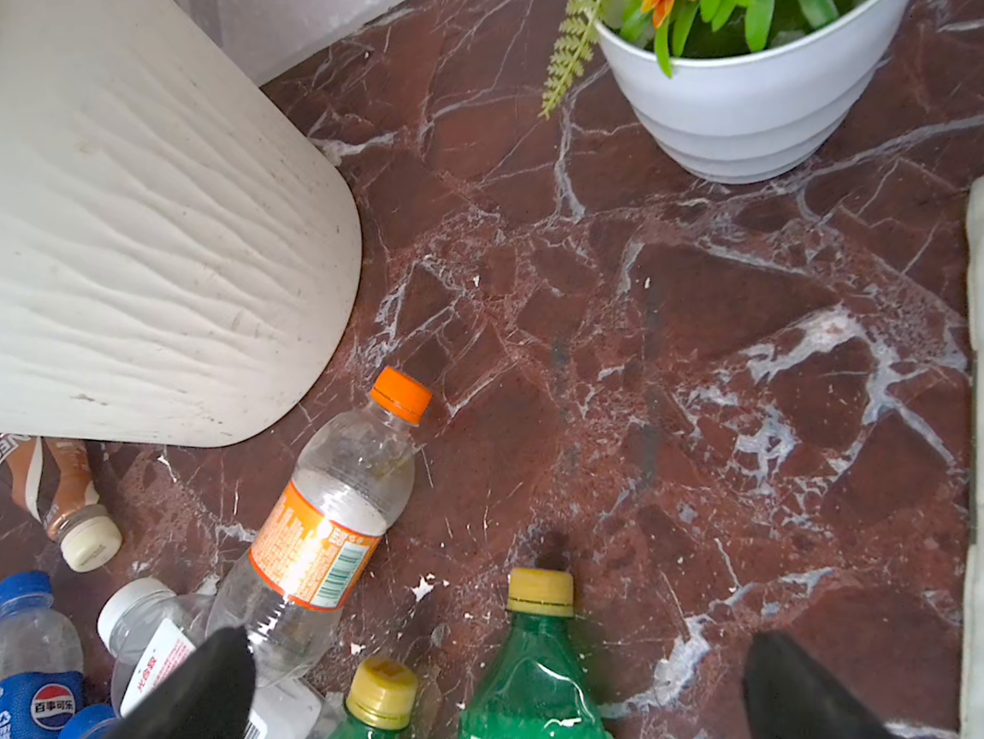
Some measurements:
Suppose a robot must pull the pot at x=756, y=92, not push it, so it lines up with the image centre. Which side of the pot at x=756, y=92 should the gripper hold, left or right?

Left.

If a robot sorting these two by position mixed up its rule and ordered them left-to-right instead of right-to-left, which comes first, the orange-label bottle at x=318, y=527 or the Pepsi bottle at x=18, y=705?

The Pepsi bottle.

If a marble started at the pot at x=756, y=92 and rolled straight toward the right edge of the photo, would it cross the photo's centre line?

No.

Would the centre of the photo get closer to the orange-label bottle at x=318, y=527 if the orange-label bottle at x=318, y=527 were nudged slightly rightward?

Yes.

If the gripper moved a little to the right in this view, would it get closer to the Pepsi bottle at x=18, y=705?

No.

